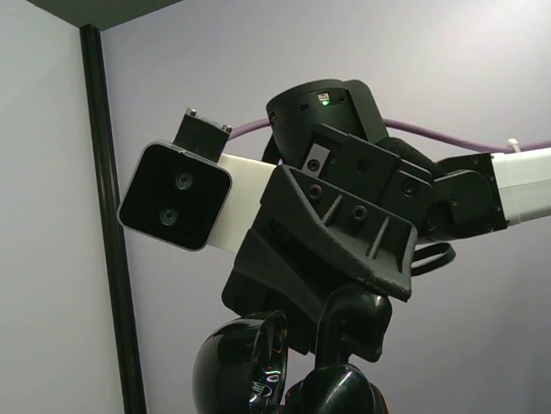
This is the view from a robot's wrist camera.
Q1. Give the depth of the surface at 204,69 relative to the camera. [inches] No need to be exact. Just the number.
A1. 35

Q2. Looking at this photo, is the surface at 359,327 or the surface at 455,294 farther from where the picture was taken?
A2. surface at 455,294

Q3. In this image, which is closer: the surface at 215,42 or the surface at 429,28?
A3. surface at 429,28

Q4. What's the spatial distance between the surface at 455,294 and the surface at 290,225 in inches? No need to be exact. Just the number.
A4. 24

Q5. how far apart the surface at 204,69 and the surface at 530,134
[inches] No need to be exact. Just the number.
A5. 24

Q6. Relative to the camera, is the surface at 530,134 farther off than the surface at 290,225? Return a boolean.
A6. True

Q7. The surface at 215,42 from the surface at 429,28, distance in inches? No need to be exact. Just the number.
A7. 16

